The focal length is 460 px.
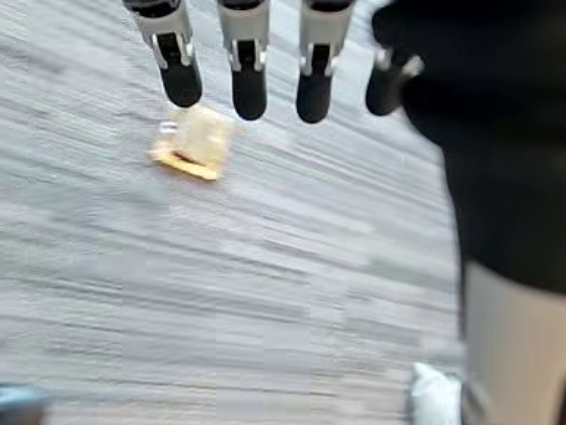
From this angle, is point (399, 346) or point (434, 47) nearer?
point (434, 47)

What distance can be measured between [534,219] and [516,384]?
0.126 feet

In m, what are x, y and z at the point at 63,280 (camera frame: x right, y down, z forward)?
(-0.256, 0.078, 0.573)

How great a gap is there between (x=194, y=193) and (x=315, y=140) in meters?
0.238

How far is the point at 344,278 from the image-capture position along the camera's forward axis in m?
0.781

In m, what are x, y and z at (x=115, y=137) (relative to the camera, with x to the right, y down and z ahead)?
(-0.219, -0.100, 0.622)

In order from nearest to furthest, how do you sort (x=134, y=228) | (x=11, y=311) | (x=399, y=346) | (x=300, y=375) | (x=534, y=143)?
(x=534, y=143) < (x=11, y=311) < (x=134, y=228) < (x=300, y=375) < (x=399, y=346)

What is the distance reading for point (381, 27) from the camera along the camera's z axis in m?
0.074

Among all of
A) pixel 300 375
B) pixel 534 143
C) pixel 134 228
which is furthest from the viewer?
pixel 300 375

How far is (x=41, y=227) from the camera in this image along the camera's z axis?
568mm

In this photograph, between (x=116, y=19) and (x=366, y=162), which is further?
(x=366, y=162)

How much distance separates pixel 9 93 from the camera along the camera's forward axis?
1.862 feet

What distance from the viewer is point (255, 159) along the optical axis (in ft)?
2.381

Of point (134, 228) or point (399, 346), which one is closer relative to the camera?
point (134, 228)

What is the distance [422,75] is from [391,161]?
82.8 centimetres

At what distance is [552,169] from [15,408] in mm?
593

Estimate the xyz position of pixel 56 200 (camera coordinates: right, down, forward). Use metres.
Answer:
(-0.270, -0.015, 0.579)

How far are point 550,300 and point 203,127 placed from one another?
657 mm

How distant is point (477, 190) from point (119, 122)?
24.60 inches

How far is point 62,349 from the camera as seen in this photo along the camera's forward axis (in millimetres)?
564

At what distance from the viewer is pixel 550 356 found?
0.072 m

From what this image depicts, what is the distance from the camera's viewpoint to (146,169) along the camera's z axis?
0.639 meters

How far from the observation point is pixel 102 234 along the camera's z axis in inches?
23.61
